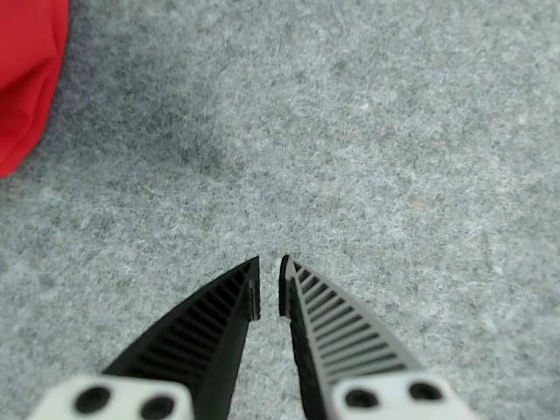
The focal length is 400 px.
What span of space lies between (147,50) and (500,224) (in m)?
0.17

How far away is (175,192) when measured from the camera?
169 millimetres

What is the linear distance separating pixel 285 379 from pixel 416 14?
0.17m

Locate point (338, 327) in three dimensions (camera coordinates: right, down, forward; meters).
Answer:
(0.016, 0.029, 0.096)

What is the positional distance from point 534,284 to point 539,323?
19mm

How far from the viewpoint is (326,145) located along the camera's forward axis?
0.17m

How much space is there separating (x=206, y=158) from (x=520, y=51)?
0.14 meters

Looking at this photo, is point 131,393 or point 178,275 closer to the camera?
point 131,393

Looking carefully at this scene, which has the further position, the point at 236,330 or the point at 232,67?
the point at 232,67

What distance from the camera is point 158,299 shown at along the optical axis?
0.17m

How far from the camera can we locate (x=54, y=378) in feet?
0.56

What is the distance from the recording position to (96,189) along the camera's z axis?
0.17 meters

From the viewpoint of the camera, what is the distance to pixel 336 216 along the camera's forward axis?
0.574ft

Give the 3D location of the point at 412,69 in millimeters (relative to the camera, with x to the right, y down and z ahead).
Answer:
(61, -59, 173)

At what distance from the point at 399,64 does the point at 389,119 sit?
2.4 cm

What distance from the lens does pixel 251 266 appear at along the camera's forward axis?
0.422ft

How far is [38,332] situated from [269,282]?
0.10 metres

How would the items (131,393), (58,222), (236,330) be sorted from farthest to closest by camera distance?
(58,222)
(236,330)
(131,393)

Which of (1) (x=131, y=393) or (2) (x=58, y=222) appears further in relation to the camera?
(2) (x=58, y=222)

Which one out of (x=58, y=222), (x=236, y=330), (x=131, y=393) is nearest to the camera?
(x=131, y=393)

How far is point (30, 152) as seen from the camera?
6.43 inches

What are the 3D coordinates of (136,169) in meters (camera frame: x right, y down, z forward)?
(-0.057, -0.015, 0.167)

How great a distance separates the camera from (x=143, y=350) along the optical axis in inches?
3.41
